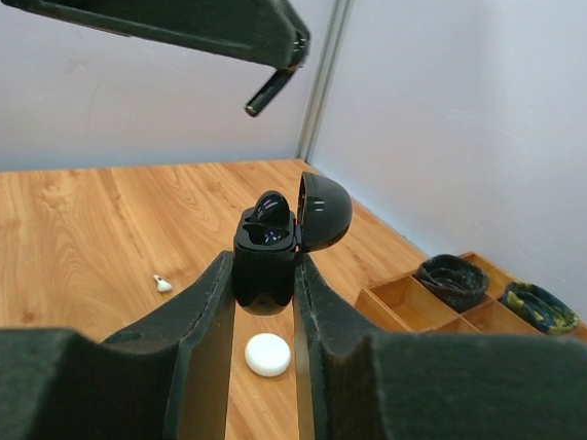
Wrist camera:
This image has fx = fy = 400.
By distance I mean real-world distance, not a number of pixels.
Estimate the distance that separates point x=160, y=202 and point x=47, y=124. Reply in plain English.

distance from point x=160, y=202 to point x=47, y=124 is roughly 23.5 centimeters

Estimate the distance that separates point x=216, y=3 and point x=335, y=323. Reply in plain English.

distance from point x=216, y=3 to point x=335, y=323 is roughly 10.4 centimeters

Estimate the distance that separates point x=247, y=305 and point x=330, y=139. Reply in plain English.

distance from point x=247, y=305 to point x=330, y=139 is roughly 83.1 centimeters

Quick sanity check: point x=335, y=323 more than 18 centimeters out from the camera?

No.

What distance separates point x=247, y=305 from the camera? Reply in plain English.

Looking through the camera, point x=247, y=305 is about 13.0 centimeters away.

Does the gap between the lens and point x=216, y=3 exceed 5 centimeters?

Yes.

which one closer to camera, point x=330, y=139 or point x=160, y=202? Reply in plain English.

Depth-wise, of point x=330, y=139 and point x=160, y=202, the nearer is point x=160, y=202.

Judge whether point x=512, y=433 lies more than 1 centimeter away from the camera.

Yes.

